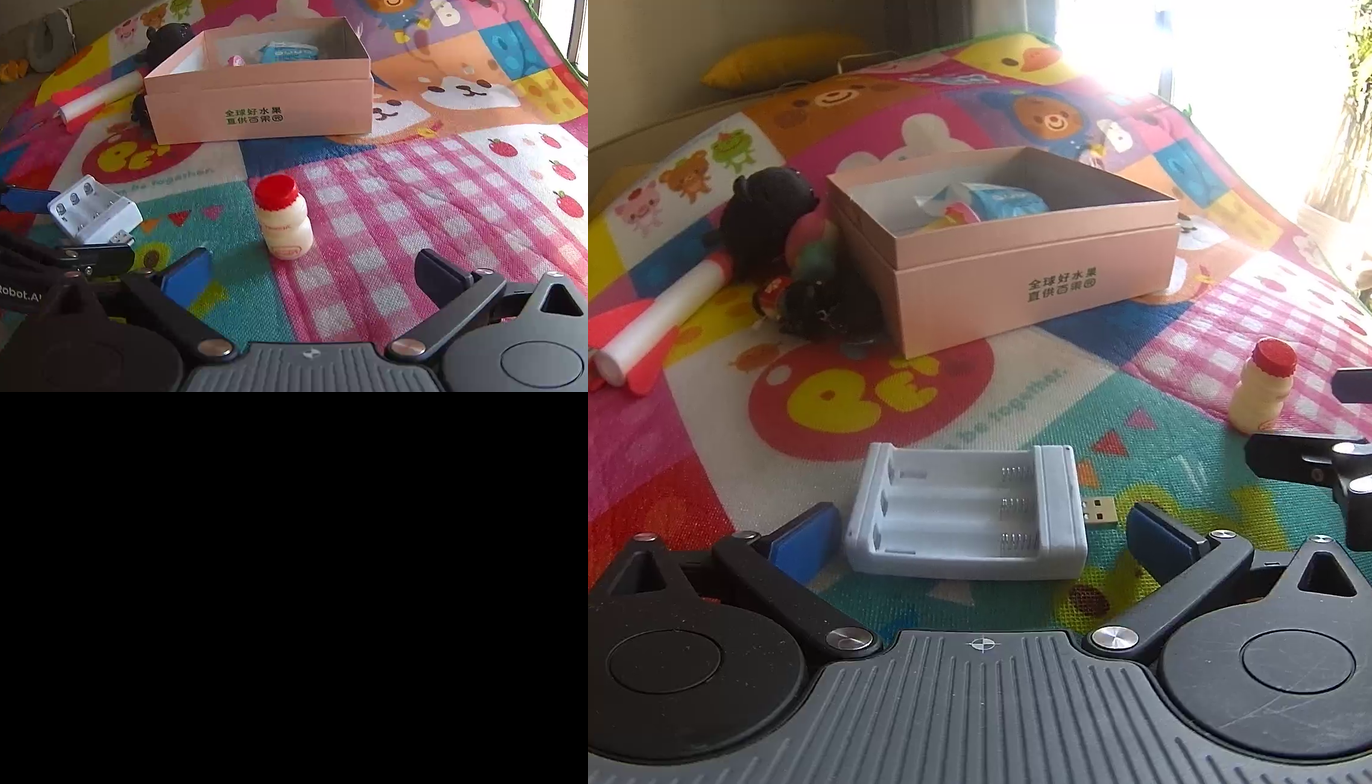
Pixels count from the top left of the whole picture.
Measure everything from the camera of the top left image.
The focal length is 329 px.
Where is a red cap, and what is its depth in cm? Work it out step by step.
Position in the image: (276, 191)
Edge pixels: (255, 198), (297, 186)
Span in pixels = sqrt((297 - 255)**2 + (198 - 186)**2) = 44 px
True span ~ 2.1 cm
Distance = focal length * true span / span in pixels = 329 * 2.1 / 44 = 15.7 cm
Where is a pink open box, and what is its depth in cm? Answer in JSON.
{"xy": [263, 97], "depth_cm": 26.2}
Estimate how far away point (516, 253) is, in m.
0.164
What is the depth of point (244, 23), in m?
0.467
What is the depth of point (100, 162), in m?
0.269
